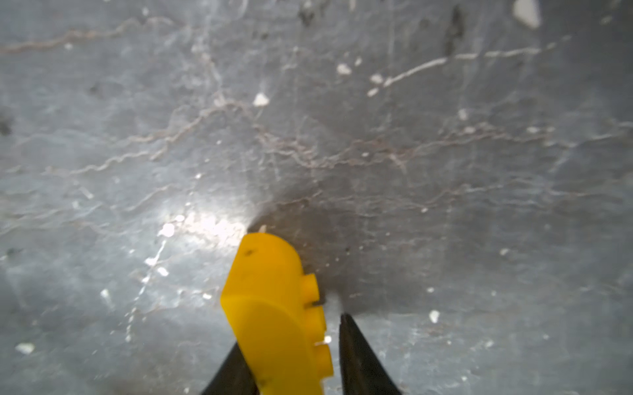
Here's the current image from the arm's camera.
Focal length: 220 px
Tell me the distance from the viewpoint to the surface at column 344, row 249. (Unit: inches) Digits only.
3

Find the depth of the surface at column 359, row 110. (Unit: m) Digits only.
0.07

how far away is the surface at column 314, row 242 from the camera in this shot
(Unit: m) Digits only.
0.09

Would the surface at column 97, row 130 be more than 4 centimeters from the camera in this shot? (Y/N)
Y

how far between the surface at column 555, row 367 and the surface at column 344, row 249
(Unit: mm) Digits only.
125

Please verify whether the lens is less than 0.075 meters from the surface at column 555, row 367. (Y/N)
N

